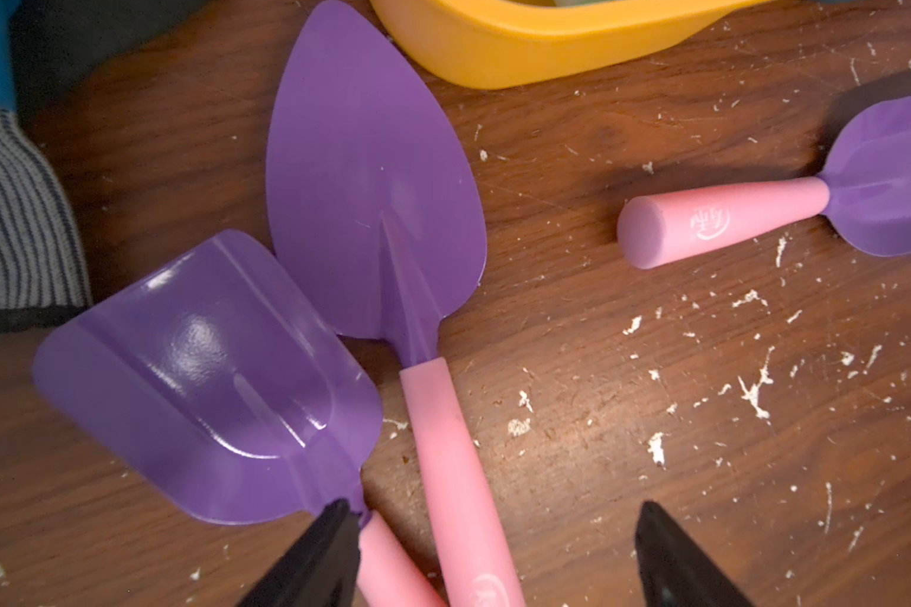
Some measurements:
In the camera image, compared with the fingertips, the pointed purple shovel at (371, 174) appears higher.
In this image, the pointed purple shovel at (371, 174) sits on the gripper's left.
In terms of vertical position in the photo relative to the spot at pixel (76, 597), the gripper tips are further up.
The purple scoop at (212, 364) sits 9 centimeters from the gripper's fingertips.
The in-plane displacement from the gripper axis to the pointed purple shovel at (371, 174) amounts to 4 centimeters to the left and 6 centimeters up.
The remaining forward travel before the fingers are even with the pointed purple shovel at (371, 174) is 8 centimeters.
